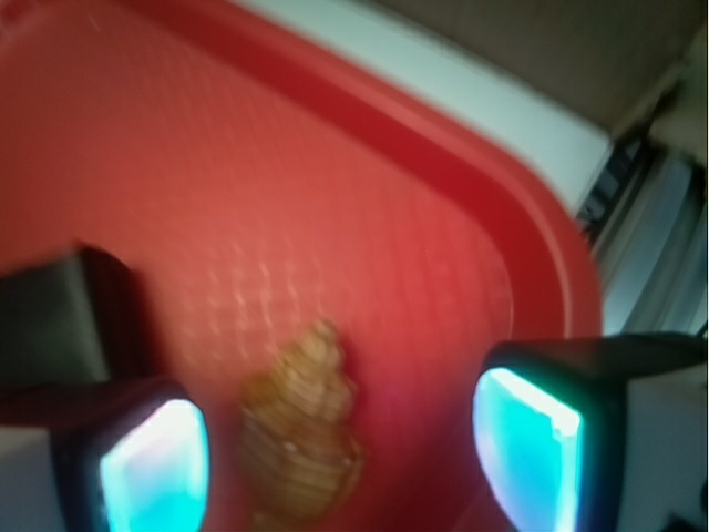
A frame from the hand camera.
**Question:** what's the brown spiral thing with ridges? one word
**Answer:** Shell

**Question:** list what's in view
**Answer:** shell, red tray, black block, gripper fingers

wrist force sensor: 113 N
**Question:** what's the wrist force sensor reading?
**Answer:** The wrist force sensor reads 113 N.

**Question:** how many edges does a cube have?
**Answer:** A cube has 12 edges.

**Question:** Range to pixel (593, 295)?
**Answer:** It's about 9.4 cm away.

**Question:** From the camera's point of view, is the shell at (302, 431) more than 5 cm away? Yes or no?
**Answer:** Yes.

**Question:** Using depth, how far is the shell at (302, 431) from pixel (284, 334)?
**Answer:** The distance is about 2.9 cm.

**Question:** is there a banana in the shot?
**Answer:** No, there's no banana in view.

